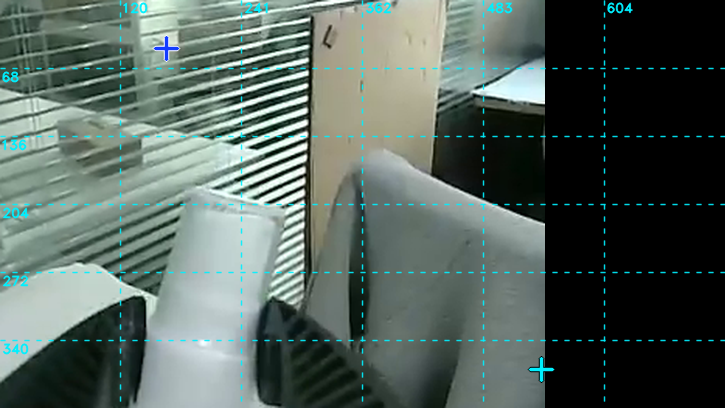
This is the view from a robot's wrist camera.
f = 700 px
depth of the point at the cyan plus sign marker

20.9 inches

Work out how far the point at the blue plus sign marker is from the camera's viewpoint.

36.2 inches

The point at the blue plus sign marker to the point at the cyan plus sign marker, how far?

24.0 inches

